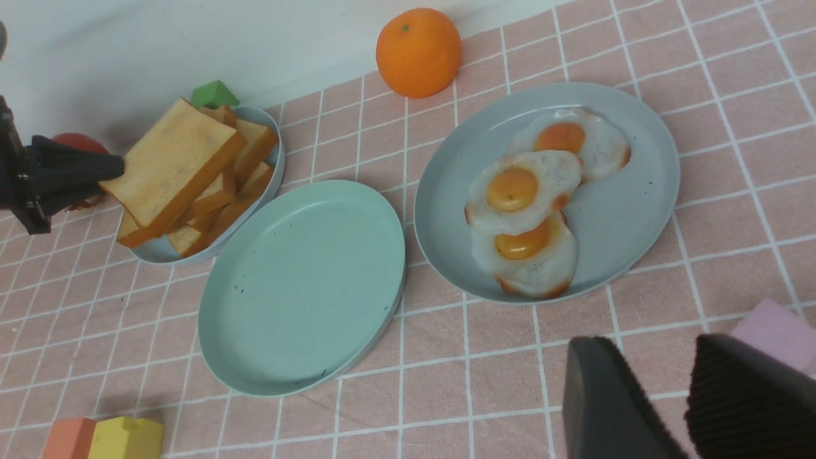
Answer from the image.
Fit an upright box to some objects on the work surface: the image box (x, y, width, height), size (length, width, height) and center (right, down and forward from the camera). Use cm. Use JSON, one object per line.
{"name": "gray plate", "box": [414, 83, 266, 221], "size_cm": [18.4, 17.2, 1.5], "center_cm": [9.4, -3.1, 41.7]}
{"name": "mint green plate", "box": [198, 180, 207, 216], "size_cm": [17.5, 17.2, 1.6], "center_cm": [-8.5, 4.2, 46.5]}

